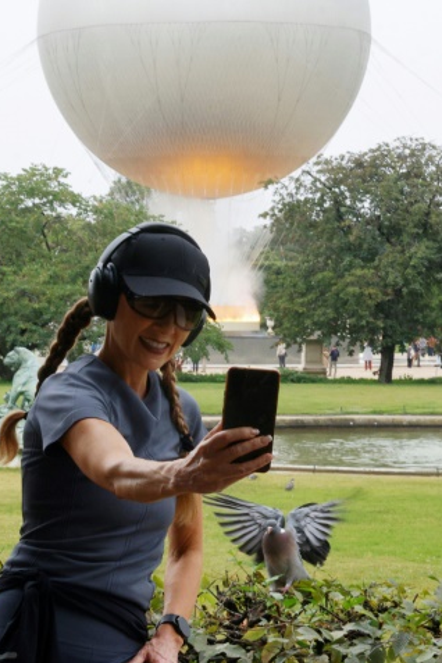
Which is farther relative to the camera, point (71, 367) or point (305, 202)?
point (305, 202)

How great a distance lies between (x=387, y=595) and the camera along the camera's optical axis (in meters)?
4.48

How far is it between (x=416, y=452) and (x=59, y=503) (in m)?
17.2

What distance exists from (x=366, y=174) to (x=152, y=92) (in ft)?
47.9

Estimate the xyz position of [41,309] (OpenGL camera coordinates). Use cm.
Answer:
(-439, 54, -3693)

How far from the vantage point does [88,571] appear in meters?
2.88

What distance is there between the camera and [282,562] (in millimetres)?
6655

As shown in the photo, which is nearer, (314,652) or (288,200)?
(314,652)

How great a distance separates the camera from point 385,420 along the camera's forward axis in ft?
83.1

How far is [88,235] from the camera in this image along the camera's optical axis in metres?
38.3

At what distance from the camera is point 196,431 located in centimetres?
315

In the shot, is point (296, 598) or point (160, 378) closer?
point (160, 378)

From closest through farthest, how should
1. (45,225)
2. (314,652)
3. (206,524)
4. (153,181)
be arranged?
(314,652) → (206,524) → (45,225) → (153,181)

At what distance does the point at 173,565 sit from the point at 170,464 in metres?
0.78

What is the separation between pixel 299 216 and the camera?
4828 centimetres

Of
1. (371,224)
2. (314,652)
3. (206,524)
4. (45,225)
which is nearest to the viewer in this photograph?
(314,652)

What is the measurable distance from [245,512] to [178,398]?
386 centimetres

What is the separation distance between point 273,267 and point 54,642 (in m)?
46.4

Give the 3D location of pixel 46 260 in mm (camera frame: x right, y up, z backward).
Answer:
(-4437, 1803, -38537)

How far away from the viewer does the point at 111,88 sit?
5958 centimetres

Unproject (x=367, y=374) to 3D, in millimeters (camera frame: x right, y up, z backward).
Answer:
(5080, -1493, -52574)

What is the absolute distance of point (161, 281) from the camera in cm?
293

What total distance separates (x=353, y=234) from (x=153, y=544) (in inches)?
1715
